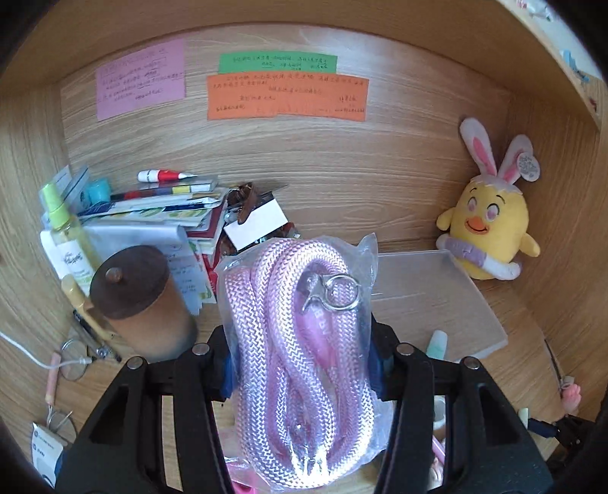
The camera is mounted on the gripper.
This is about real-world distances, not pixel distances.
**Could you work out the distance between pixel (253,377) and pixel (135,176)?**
33.4 centimetres or so.

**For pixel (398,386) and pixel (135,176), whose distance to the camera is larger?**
Pixel (135,176) is the more distant one.

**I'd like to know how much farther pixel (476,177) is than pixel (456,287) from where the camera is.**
The gap is 5.1 centimetres.

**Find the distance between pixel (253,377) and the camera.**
Estimated at 8.1 centimetres.

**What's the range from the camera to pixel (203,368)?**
Around 6.8 centimetres.

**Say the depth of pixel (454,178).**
Roughly 35.9 centimetres.

